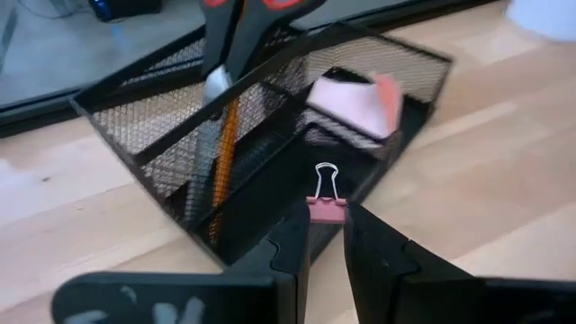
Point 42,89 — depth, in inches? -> 68.4
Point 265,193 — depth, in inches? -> 7.2
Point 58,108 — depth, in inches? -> 10.1
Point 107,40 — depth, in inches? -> 81.8
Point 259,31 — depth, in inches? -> 5.6
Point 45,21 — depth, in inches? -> 88.8
